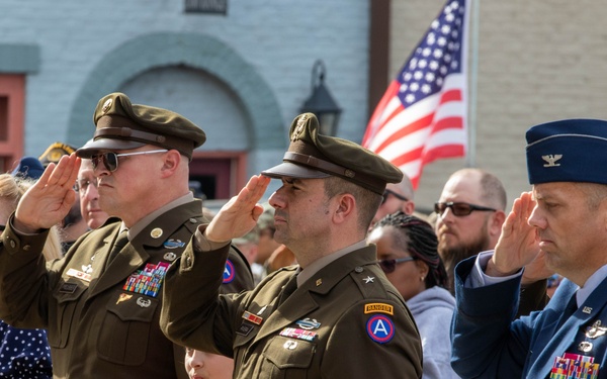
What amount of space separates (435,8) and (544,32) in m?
1.53

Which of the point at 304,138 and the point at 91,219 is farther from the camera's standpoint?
the point at 91,219

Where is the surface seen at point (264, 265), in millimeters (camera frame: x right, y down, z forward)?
(-254, 495, 14057)

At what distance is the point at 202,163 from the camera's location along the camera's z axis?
72.1ft

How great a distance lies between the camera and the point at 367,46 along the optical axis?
2211cm

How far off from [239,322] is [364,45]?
1503cm

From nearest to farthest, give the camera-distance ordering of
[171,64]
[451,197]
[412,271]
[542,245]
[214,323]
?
[542,245]
[214,323]
[412,271]
[451,197]
[171,64]

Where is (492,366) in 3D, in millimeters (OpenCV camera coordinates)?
(588, 551, 6711)

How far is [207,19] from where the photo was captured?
21.4 m

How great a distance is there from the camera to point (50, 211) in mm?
8147

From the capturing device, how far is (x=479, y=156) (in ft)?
75.2

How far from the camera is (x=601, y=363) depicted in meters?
5.88

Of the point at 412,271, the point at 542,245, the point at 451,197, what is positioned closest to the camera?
the point at 542,245

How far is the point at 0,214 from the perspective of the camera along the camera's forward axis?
9.44 m

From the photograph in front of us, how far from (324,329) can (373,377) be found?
30cm

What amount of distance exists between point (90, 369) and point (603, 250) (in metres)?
2.41

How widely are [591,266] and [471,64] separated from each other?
16220mm

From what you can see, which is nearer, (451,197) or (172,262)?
(172,262)

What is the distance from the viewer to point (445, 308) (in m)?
9.47

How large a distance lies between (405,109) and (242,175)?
19.0 ft

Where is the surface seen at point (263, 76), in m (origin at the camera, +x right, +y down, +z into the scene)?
(-0.40, -1.14, 21.59)

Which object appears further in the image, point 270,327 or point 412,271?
point 412,271

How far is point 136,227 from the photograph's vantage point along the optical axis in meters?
8.27
